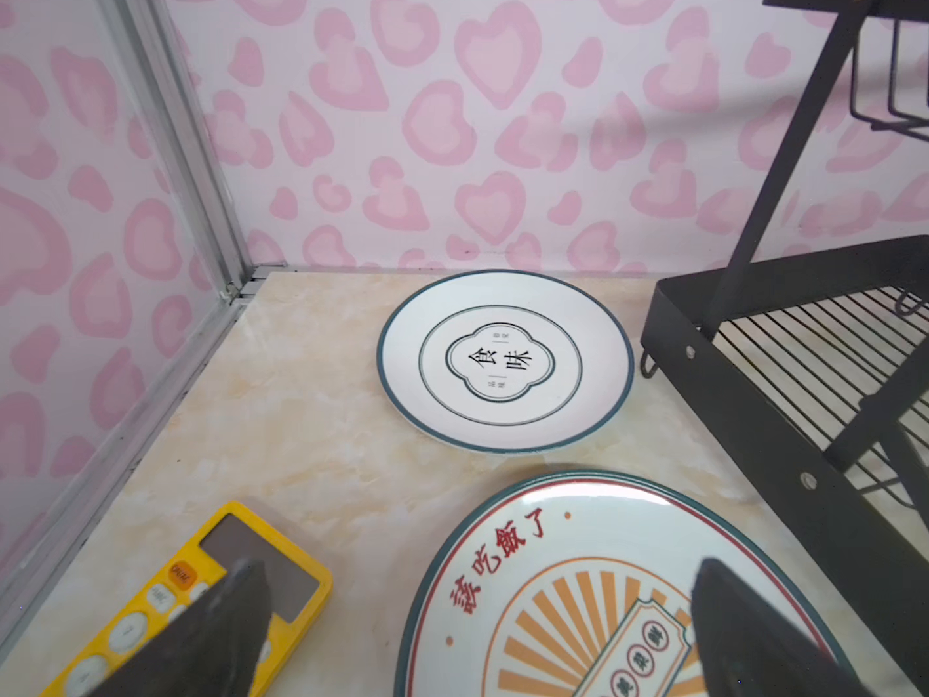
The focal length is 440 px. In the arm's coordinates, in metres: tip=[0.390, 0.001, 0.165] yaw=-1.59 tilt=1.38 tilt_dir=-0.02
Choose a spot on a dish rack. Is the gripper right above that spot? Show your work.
Dish rack: pixel (905, 388)
Spot straight below the gripper: below the picture
Gap right in the picture ≈ 0.176 m
Gap up in the picture ≈ 0.082 m
Picture right, in the arm's axes = (cos(yaw), sin(yaw)) = (cos(-1.59), sin(-1.59)) = (-0.019, -1.000)
Picture up, in the arm's axes = (-sin(yaw), cos(yaw)) = (1.000, -0.019)
Move = gap right · picture right + gap up · picture up = 0.176 · (-0.019, -1.000) + 0.082 · (1.000, -0.019) = (0.079, -0.178) m
Target = tip + move = (0.390, 0.001) + (0.079, -0.178) = (0.469, -0.177) m
Length of the move = √(0.079² + (-0.178)²) = 0.195 m
Lined up (within 0.02 m)? 0.195 ≥ 0.02, so no
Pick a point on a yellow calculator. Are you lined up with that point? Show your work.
Yellow calculator: pixel (236, 535)
Spot straight below the gripper: below the picture
Gap right in the picture ≈ -0.128 m
Gap up in the picture ≈ 0.087 m
Picture right, in the arm's axes = (cos(yaw), sin(yaw)) = (cos(-1.59), sin(-1.59)) = (-0.019, -1.000)
Picture up, in the arm's axes = (-sin(yaw), cos(yaw)) = (1.000, -0.019)
Move = gap right · picture right + gap up · picture up = -0.128 · (-0.019, -1.000) + 0.087 · (1.000, -0.019) = (0.089, 0.126) m
Target = tip + move = (0.390, 0.001) + (0.089, 0.126) = (0.479, 0.127) m
Length of the move = √(0.089² + 0.126²) = 0.154 m
Lined up (within 0.02 m)? 0.154 ≥ 0.02, so no
